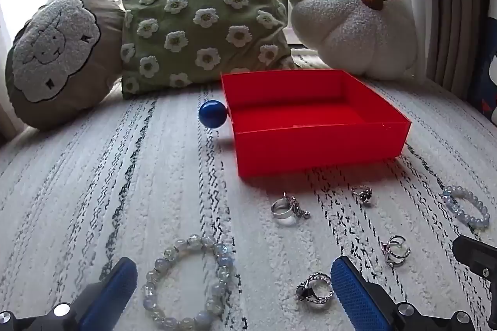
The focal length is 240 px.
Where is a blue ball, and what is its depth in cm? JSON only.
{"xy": [213, 112], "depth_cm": 26.1}
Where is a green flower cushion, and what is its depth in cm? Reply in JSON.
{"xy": [204, 16], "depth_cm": 35.5}
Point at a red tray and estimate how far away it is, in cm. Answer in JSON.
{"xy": [293, 119], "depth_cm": 30.7}
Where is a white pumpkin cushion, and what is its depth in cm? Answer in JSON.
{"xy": [349, 14], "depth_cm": 34.8}
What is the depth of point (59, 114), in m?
0.402
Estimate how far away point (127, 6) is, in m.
0.362
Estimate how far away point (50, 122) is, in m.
0.408
